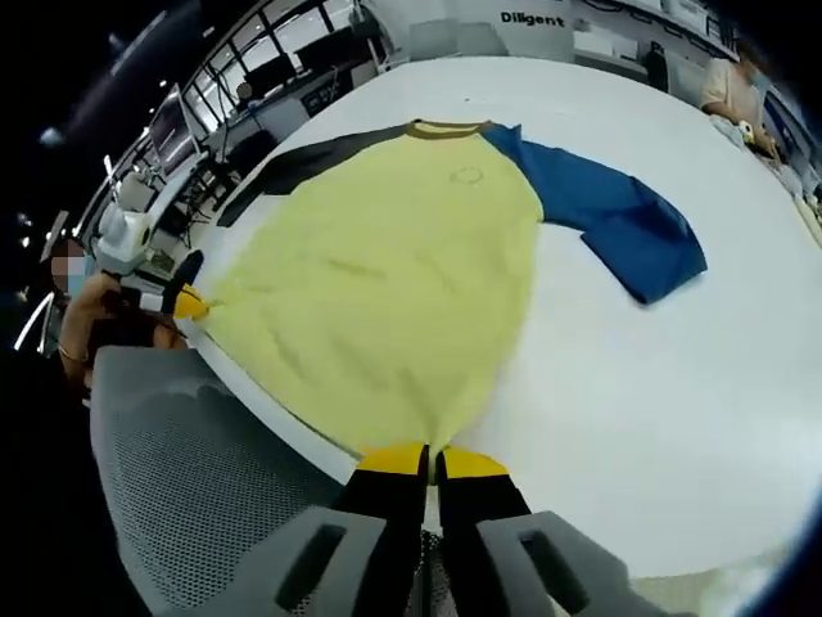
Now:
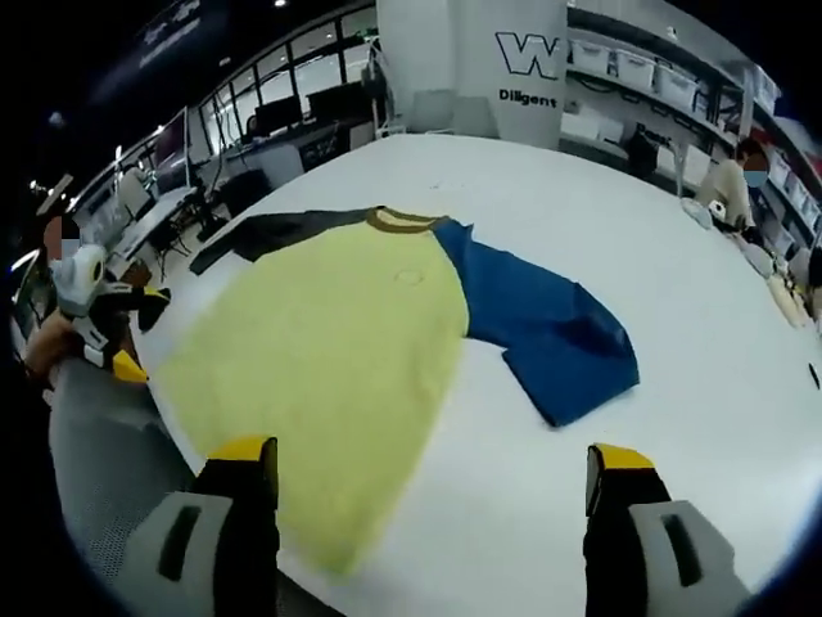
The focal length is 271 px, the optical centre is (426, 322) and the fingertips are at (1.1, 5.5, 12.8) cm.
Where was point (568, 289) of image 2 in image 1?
[626, 181]
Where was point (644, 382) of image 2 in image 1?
[710, 270]
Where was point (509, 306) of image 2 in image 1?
[576, 195]
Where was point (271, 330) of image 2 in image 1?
[328, 246]
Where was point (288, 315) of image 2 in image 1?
[344, 228]
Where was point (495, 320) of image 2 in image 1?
[566, 207]
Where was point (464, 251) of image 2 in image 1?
[518, 148]
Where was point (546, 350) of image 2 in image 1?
[622, 233]
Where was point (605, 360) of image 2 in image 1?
[675, 245]
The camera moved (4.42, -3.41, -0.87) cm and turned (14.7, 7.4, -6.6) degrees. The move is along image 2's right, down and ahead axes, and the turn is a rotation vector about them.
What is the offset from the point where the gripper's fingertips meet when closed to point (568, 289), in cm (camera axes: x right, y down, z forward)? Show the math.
Match in image 1: (626, 181)
Lens distortion: too large to triangulate
Estimated depth ≈ 28.9 cm
Right of the camera ≈ 16.8 cm
Down from the camera ≈ -3.8 cm
From the fingertips = (right, down, depth) - fingertips = (16.8, -3.8, 28.9) - (1.1, 5.5, 12.8) = (15.7, -9.3, 16.1) cm
Would closing now pinch that exact spot? no
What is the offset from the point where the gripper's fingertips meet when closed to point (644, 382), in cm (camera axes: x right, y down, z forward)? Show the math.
Match in image 1: (710, 270)
Lens distortion: too large to triangulate
Estimated depth ≈ 20.3 cm
Right of the camera ≈ 21.8 cm
Down from the camera ≈ 6.1 cm
From the fingertips = (right, down, depth) - fingertips = (21.8, 6.1, 20.3) - (1.1, 5.5, 12.8) = (20.7, 0.6, 7.5) cm
Would closing now pinch that exact spot? no
